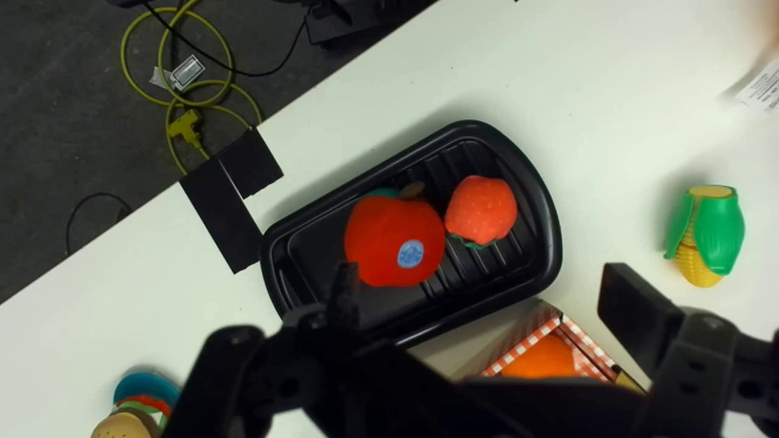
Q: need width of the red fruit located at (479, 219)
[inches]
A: 2.0 inches.
